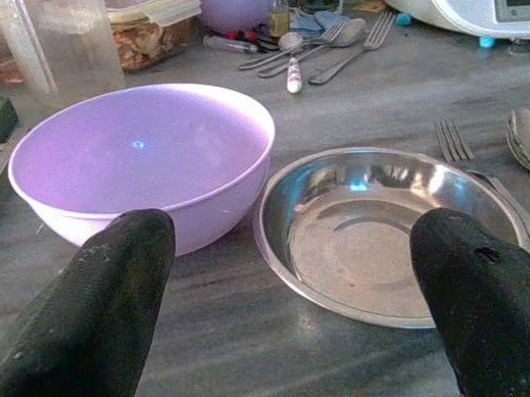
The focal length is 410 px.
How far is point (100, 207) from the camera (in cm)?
24.0
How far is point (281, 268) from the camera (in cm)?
19.0
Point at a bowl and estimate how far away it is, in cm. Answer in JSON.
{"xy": [179, 148], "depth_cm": 27.4}
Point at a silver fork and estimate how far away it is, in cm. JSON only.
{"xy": [381, 28], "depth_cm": 55.8}
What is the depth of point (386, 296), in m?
0.21
